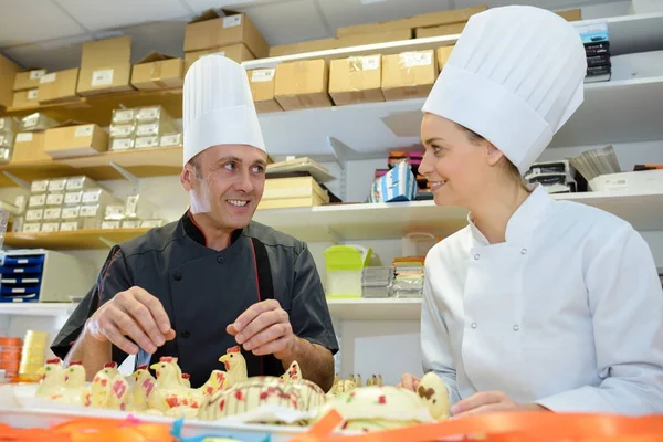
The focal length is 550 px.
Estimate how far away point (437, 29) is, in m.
2.56
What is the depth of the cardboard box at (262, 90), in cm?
257.6
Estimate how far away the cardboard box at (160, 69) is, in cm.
301.6
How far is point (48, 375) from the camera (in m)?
0.78
